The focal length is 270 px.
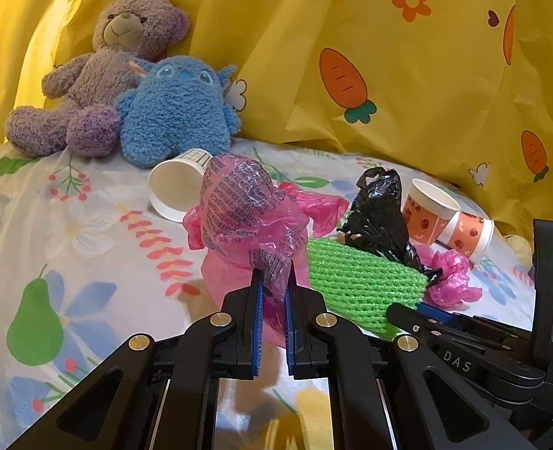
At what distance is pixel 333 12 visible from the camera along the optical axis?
1.110 ft

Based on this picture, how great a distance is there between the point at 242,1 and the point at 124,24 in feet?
0.693

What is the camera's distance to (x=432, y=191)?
294 mm

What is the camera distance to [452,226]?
0.311 m

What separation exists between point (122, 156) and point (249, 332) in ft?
1.167

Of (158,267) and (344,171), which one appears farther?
(344,171)

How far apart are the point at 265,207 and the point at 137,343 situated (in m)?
0.071

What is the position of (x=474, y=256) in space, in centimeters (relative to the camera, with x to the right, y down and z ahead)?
(28.1, 5.1, 29.5)

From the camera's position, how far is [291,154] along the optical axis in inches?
17.38

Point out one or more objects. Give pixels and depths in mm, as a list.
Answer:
- pink printed plastic bag [247, 211]: 105 mm
- tabletop [74, 232]: 206 mm
- yellow curtain [407, 59]: 370 mm

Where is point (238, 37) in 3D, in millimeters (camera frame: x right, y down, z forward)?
(-66, -323, 371)

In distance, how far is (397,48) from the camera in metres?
0.368

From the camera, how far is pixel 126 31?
1.005 ft

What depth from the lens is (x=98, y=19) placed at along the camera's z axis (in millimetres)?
295

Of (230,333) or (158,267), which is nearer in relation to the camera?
(230,333)

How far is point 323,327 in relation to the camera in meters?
0.075

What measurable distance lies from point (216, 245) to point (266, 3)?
43.9 centimetres

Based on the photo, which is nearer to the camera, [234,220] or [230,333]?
[230,333]
